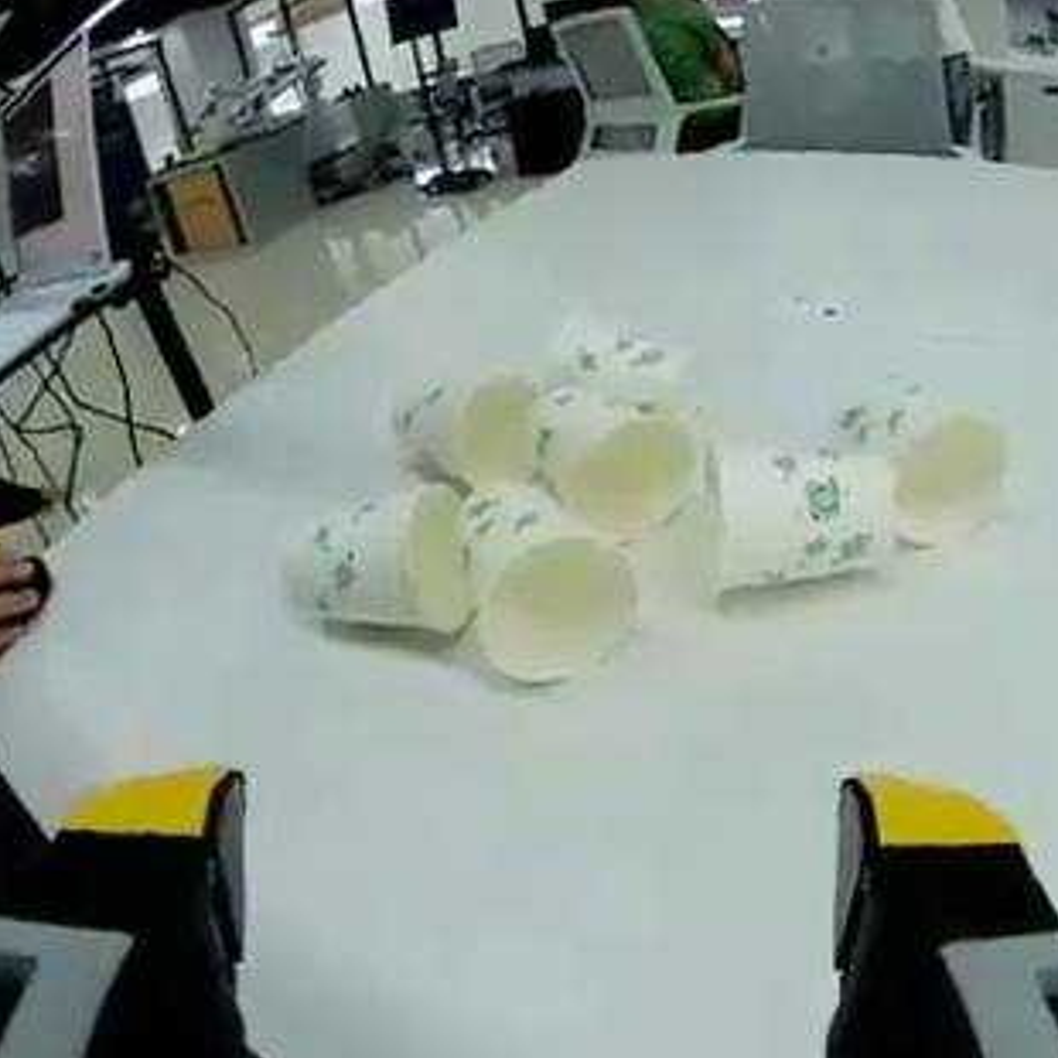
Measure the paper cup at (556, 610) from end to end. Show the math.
True size: about 8.2 cm
Opposite edges: (543, 497), (564, 677)
Size in the image = sqrt((564 - 543)^2 + (677 - 497)^2) = 181 px
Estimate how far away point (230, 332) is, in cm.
317.5
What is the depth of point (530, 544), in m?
0.29
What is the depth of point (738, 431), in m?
0.44
